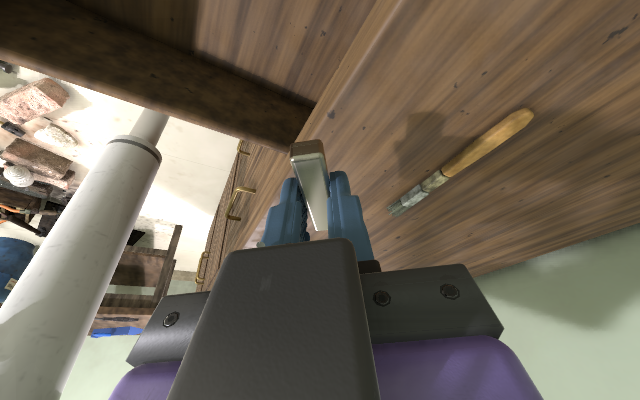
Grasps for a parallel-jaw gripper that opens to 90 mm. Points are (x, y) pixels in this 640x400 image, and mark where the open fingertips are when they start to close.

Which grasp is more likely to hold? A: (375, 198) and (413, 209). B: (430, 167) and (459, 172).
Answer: B

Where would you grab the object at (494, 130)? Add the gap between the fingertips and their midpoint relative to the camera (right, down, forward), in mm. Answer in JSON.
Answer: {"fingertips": [[418, 169], [457, 178]], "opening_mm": 56, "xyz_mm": [130, -28, 264]}

